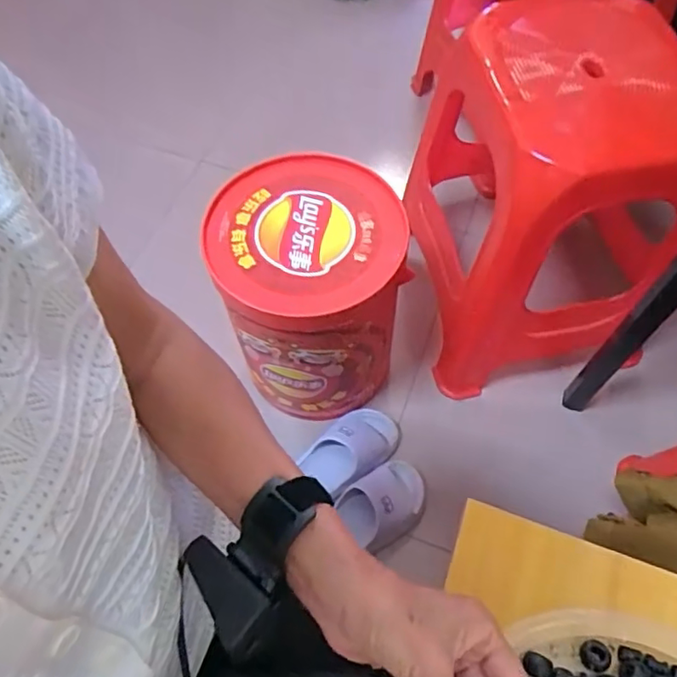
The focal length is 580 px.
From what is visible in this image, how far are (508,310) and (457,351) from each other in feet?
0.488

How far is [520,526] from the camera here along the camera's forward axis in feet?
1.324

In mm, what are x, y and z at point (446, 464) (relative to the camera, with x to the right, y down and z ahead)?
(175, 204, 933)

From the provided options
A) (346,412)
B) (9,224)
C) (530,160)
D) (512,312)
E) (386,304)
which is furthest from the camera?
(346,412)

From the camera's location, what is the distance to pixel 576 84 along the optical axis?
0.716 metres

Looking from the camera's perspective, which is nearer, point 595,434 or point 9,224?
point 9,224

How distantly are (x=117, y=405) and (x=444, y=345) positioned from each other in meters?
0.768

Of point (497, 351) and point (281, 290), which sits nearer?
point (281, 290)

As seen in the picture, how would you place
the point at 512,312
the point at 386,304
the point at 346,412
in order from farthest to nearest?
the point at 346,412, the point at 512,312, the point at 386,304

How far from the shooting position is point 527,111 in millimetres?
692

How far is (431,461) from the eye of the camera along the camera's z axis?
36.88 inches

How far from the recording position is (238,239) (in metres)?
0.721

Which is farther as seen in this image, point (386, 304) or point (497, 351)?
point (497, 351)

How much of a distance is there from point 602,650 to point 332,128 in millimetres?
1568

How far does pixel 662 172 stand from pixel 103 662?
0.688 metres

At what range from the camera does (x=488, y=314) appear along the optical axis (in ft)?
2.876

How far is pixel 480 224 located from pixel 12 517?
106.6cm

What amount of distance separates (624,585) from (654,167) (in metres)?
0.462

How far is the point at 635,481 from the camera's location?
67.0cm

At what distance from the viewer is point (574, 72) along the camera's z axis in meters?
0.710

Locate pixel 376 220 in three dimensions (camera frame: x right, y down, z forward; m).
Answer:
(0.048, -0.149, 0.728)

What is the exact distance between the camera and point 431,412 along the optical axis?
3.155 feet

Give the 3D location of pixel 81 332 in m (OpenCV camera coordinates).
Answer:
(-0.114, -0.003, 0.255)
